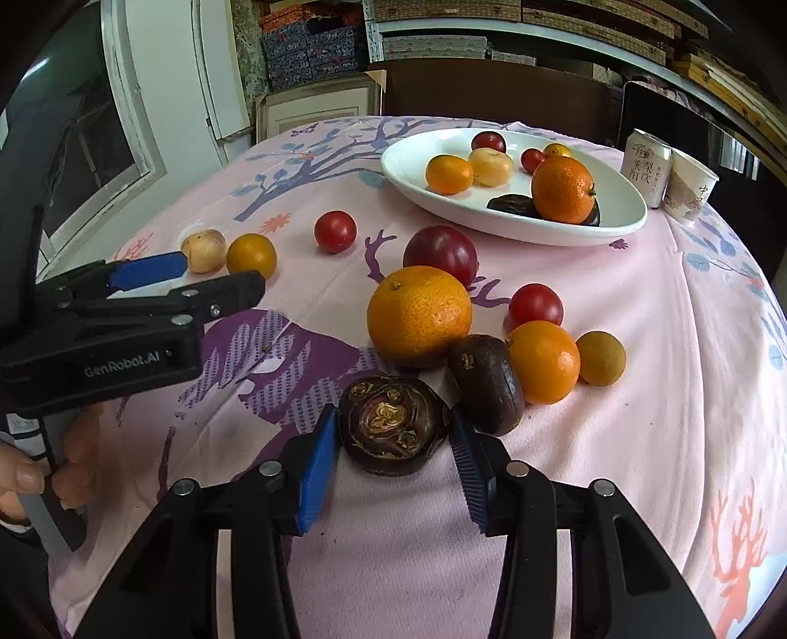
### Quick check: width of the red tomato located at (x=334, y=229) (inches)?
1.1 inches

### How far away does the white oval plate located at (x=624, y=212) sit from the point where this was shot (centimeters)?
19.8 centimeters

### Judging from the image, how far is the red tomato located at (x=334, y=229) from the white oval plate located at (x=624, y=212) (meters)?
0.250 meters

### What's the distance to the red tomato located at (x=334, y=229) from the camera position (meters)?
0.189 meters

